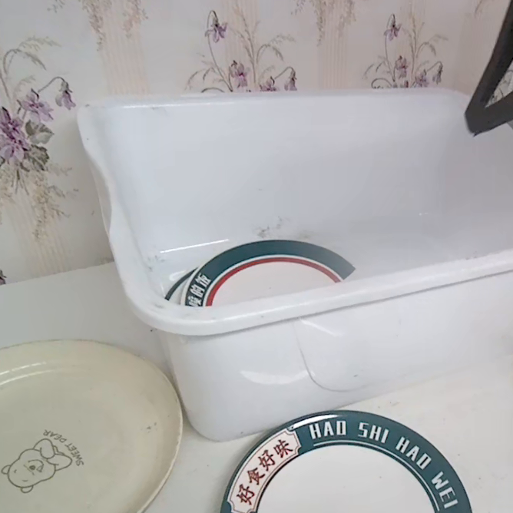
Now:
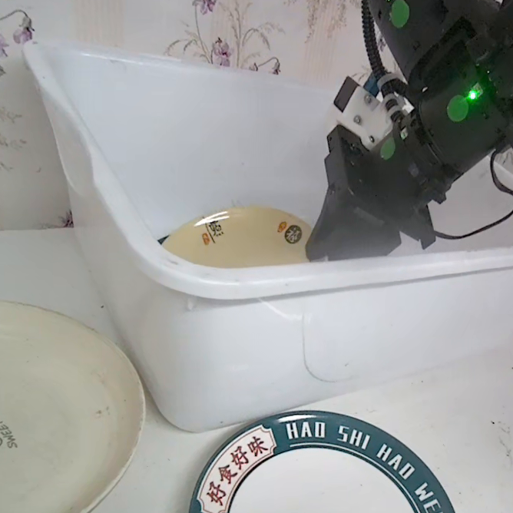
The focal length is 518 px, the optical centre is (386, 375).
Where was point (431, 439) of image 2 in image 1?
[452, 427]
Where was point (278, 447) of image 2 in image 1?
[302, 447]
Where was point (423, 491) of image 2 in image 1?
[439, 479]
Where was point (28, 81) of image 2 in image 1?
[76, 140]
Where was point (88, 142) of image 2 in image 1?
[109, 199]
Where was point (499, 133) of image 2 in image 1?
moved
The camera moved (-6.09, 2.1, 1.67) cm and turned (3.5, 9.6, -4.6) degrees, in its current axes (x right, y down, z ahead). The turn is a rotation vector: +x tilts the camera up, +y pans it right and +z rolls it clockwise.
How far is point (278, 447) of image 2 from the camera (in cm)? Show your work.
Match in image 1: (302, 447)
Lens distortion: small
Corrected for the turn = (302, 447) rotated by (-3.5, -9.6, 4.6) degrees = (201, 473)
Disparity in x = 201 - 278 = -77 px
Pixels from centre = 201 - 386 = -185 px
Depth = (focal length * move right - pixels from centre * move ahead) / disparity = (518 * (-6.09) - (-185) * 1.67) / (-77) = (-3154.62 - (-308.95)) / (-77) = -2845.67 / (-77) = 37.0 cm
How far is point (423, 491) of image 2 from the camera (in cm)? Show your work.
Match in image 1: (439, 479)
Lens distortion: small, but non-square pixels can throw off triangulation
Estimated depth ≈ 38.5 cm
